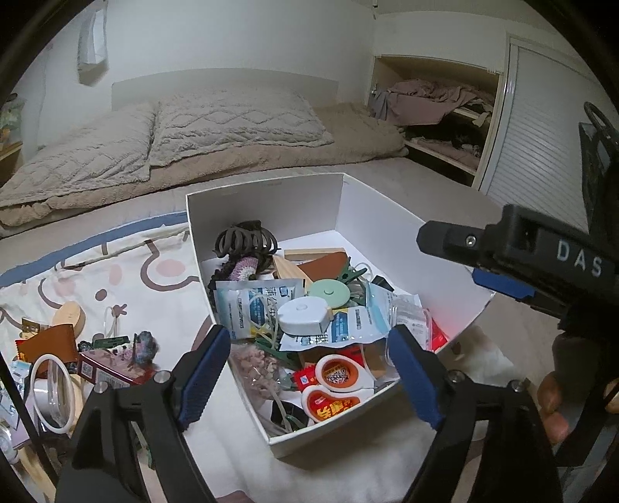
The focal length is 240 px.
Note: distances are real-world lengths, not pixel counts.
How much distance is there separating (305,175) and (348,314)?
0.755 feet

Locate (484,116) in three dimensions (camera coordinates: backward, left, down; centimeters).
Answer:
(-64.2, -74.5, -62.9)

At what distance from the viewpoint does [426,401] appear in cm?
6.6

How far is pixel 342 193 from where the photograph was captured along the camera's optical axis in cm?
40.2

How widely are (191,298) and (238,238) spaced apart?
103 millimetres

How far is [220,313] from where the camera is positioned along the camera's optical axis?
0.237 m

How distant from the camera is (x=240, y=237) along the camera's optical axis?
0.993 feet

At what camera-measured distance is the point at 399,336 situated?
0.097 m

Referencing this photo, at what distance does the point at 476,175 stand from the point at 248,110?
3.193ft

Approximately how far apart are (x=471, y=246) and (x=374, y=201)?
0.892 feet

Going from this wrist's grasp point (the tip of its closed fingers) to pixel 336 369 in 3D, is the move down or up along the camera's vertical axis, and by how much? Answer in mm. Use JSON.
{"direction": "down", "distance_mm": 54}

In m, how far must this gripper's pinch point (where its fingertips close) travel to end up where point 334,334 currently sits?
0.079

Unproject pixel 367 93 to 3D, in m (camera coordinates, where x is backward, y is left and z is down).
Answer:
(-1.133, -0.362, -1.045)

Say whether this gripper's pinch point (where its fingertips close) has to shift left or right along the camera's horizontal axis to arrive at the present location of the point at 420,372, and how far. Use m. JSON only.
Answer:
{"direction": "right", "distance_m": 0.042}

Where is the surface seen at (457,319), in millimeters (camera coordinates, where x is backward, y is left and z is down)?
(-249, -187, 67)

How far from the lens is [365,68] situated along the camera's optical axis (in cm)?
101.6

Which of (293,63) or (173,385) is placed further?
(293,63)

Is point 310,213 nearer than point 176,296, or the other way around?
point 176,296

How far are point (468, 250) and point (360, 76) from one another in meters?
1.484

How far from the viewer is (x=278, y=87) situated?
86.3 cm

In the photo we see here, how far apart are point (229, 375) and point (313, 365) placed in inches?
3.64

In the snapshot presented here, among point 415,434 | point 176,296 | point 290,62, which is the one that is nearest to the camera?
point 415,434

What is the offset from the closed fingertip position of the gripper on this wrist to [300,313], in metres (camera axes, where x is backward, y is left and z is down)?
(-0.085, 0.007, 0.010)

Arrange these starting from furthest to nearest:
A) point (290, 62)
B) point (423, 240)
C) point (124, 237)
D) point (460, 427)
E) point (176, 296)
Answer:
point (290, 62), point (124, 237), point (176, 296), point (423, 240), point (460, 427)

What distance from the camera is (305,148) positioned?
30.96 inches

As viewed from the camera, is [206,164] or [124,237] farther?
[206,164]

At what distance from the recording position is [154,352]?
0.213 meters
